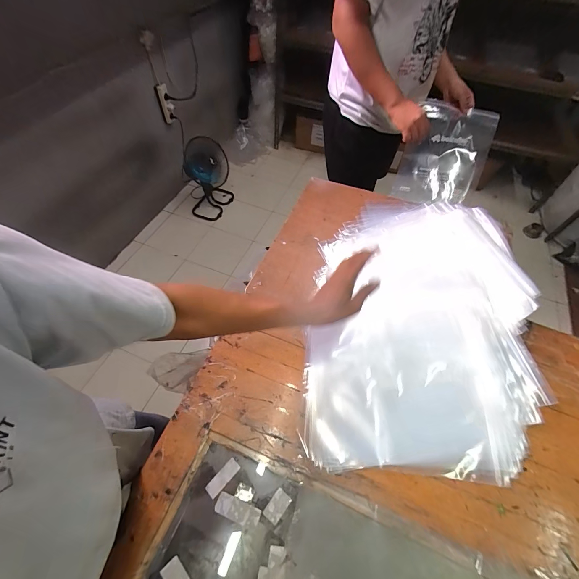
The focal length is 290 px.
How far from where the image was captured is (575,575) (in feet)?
1.35

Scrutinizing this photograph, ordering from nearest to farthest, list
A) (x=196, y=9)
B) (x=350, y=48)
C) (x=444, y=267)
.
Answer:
(x=444, y=267) < (x=350, y=48) < (x=196, y=9)

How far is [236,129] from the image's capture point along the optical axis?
209.9 cm

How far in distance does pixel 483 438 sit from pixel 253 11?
205.2 cm

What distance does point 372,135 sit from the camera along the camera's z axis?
3.314 ft

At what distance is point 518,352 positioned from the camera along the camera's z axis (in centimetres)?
58.1

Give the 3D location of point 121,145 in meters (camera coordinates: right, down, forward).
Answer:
(-0.799, -0.686, 1.367)

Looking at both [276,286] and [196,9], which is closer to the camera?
[276,286]

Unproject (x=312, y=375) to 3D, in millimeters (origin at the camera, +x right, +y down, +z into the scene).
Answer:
(46, 167, 564)

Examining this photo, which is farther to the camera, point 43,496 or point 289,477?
point 289,477

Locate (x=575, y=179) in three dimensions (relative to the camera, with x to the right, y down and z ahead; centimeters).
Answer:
(156.5, -60.1, 157.6)

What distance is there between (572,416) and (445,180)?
0.79 meters

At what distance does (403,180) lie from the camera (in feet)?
3.54

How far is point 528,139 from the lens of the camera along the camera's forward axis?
5.933ft

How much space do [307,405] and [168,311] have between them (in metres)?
0.32

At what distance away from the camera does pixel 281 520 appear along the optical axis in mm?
438

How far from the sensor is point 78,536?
28.5 cm

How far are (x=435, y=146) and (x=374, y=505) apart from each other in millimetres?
1082

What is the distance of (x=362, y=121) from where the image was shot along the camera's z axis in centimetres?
97.0

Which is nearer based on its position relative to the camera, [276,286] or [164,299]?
[164,299]

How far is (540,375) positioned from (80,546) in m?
0.76

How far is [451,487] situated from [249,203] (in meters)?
1.75

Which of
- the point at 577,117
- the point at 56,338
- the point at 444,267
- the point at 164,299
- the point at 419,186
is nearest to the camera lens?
the point at 56,338
